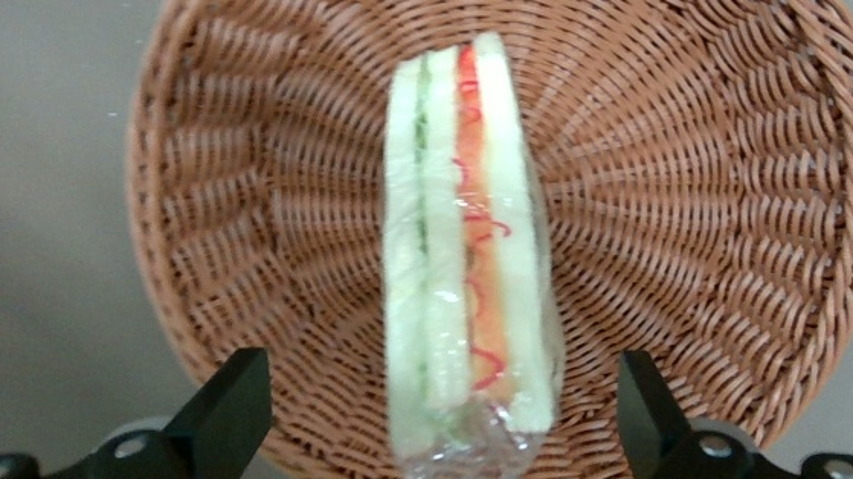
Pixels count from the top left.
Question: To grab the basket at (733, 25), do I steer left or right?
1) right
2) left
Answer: 1

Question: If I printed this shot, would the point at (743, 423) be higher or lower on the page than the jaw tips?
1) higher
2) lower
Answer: 2

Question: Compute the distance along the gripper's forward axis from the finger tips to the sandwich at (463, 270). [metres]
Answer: 0.023 metres.

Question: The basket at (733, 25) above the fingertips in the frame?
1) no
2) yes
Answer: 2

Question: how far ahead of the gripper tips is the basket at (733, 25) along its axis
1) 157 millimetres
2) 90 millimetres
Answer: 2

